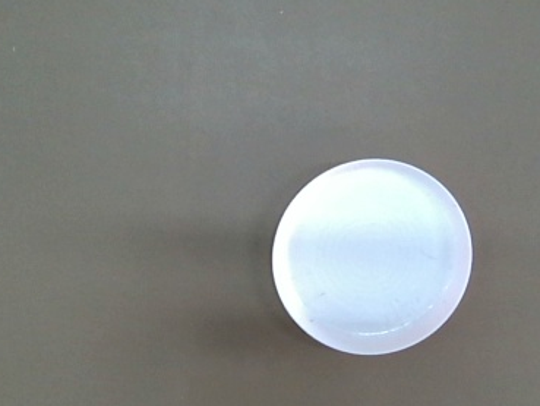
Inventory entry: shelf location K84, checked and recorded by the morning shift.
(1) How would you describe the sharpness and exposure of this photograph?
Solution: Slightly soft, with bright highlights
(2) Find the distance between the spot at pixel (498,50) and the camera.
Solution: I'd estimate 51.2 cm.
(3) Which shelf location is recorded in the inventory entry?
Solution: Shelf location K84
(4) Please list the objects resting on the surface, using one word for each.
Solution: Dish
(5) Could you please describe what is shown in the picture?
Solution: A single round white dish-like object with a raised rim rests on a plain greyish-brown surface.
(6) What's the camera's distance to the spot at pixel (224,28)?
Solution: The depth is 51.6 cm.
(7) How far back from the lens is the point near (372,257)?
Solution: 52.9 cm.
